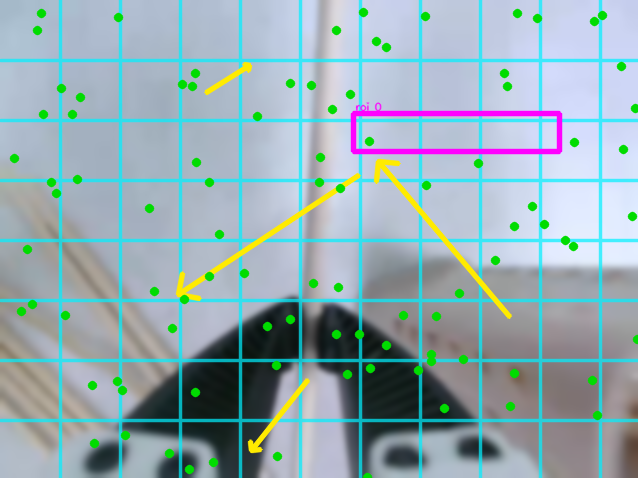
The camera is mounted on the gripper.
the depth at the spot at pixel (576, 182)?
26 cm.

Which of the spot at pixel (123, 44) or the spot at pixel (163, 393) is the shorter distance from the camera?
The spot at pixel (163, 393).

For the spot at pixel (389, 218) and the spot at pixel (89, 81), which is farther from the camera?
The spot at pixel (389, 218).

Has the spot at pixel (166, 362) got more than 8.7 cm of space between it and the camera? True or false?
True.

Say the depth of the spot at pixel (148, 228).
20 cm.

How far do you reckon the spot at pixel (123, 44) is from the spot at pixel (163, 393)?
17 cm.

